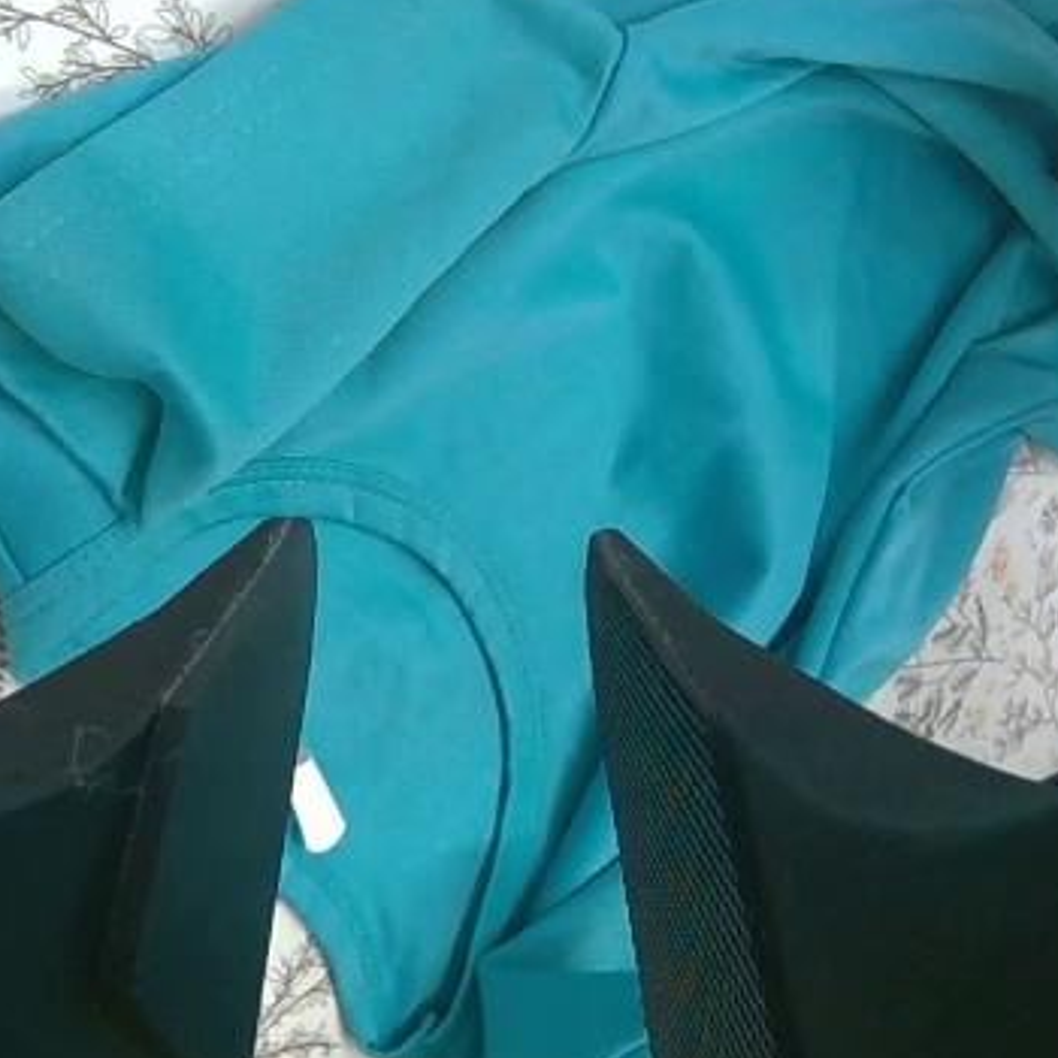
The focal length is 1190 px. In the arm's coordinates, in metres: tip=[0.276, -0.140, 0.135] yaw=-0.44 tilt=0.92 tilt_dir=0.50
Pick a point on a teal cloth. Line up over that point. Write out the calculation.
Teal cloth: at (497, 261)
Going straight down, the gripper lands at: (118, 427)
Error right in the image ≈ 0.098 m
Error up in the image ≈ 0.029 m
Image right, in the arm's axes = (cos(yaw), sin(yaw)) = (cos(-0.44), sin(-0.44)) = (0.905, -0.426)
Image up, in the arm's axes = (-sin(yaw), cos(yaw)) = (0.426, 0.905)
Move = error right · image right + error up · image up = 0.098 · (0.905, -0.426) + 0.029 · (0.426, 0.905) = (0.101, -0.016) m
Goal = tip + move = (0.276, -0.140) + (0.101, -0.016) = (0.377, -0.156) m
Distance to move = √(0.101² + (-0.016)²) = 0.102 m
Lined up before moving (within 0.02 m)? 0.102 ≥ 0.02, so no
